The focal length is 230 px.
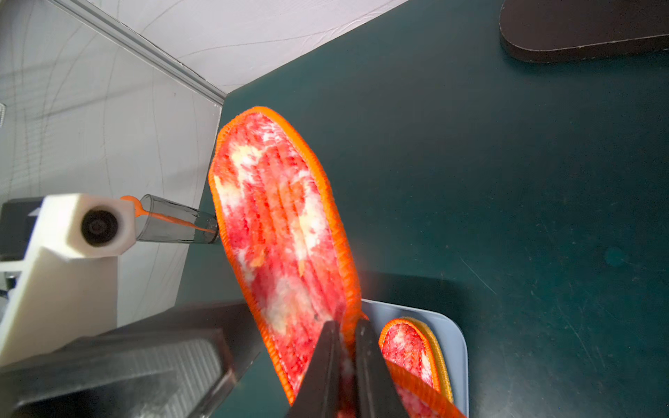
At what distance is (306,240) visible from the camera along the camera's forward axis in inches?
4.64

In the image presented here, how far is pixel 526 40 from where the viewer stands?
0.871 ft

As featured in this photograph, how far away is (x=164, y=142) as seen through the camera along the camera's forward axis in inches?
23.41

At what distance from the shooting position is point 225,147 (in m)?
0.15

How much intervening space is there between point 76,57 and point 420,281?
0.75m

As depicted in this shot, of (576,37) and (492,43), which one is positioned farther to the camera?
(492,43)

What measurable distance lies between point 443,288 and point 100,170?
2.286 feet

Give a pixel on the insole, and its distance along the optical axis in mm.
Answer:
(282,235), 128 mm

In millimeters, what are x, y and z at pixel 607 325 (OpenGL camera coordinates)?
(215, -93, -189)

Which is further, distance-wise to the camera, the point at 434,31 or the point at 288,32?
the point at 288,32

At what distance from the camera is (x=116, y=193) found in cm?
52.4

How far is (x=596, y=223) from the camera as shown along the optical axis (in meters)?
0.21

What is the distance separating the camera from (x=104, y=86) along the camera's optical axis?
1.662 ft

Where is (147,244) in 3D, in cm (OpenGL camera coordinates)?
(-47.0, -9.2, -56.9)

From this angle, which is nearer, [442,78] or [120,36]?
[442,78]

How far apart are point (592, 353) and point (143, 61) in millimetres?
881

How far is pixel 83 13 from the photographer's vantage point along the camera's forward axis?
0.47m

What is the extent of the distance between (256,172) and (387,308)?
22.1 cm
